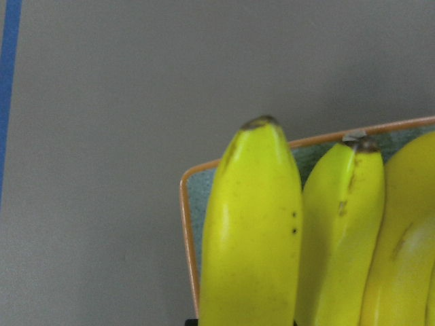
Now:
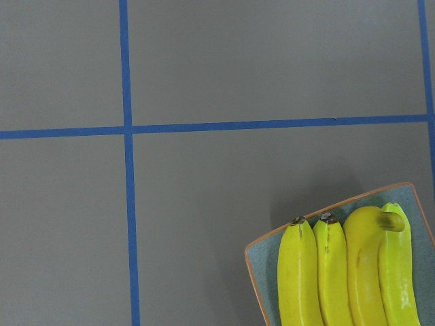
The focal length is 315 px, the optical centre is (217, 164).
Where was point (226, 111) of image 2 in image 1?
out of view
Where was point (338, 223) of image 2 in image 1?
[378, 155]
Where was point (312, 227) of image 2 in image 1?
[318, 158]
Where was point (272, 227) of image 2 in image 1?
hidden
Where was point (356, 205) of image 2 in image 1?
[420, 133]
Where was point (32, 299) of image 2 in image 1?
out of view
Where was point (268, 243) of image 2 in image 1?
hidden
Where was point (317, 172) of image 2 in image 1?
[346, 75]
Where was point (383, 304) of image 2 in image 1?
out of view
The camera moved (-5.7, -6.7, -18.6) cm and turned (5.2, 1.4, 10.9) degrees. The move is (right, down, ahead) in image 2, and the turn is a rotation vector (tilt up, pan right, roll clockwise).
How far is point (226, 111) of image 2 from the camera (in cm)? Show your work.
Same point in image 1: out of view, so can't triangulate
Estimated depth ≈ 40.8 cm
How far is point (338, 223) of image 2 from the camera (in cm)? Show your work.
Same point in image 1: (378, 155)
Lens distortion: small
Without the rotation = (378, 155) rotated by (-5.2, -1.4, -10.9) degrees = (366, 154)
Parallax in y = 154 − 223 = -69 px
Pixels from centre = 154 − 164 = -10 px
Depth = (focal length × move down − pixels from centre × move ahead) ÷ parallax = (315 × (-6.7) − (-10) × (-18.6)) ÷ (-69) = (-2110.5 − 186) ÷ (-69) = -2296.5 ÷ (-69) = 33.3 cm
